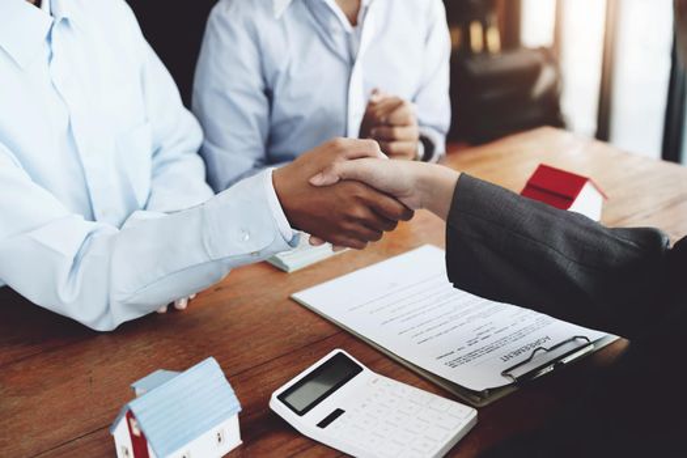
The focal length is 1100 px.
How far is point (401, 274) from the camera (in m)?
1.274
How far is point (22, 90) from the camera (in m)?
1.295
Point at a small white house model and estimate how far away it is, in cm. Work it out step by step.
Location: (565, 191)
Edges: (529, 179), (602, 203)
Size in the image = √((602 − 529)² + (203 − 179)²) = 77 px
Real size ≈ 9.4 cm
Depth = focal length × real size ÷ size in the image = 1100 × 9.4 ÷ 77 = 134.3 cm
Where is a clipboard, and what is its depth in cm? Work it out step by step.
Location: (452, 327)
Edges: (295, 293), (609, 343)
Size in the image = √((609 − 295)² + (343 − 293)²) = 318 px
Real size ≈ 33.3 cm
Depth = focal length × real size ÷ size in the image = 1100 × 33.3 ÷ 318 = 115.2 cm
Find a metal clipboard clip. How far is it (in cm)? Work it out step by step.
Location: (548, 364)
Edges: (501, 376), (592, 342)
Size in the image = √((592 − 501)² + (376 − 342)²) = 97 px
Real size ≈ 9.4 cm
Depth = focal length × real size ÷ size in the image = 1100 × 9.4 ÷ 97 = 106.6 cm
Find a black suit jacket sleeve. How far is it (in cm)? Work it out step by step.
Location: (562, 261)
Edges: (446, 227), (682, 295)
Size in the image = √((682 − 446)² + (295 − 227)²) = 246 px
Real size ≈ 23.9 cm
Depth = focal length × real size ÷ size in the image = 1100 × 23.9 ÷ 246 = 106.9 cm
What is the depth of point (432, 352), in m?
1.105
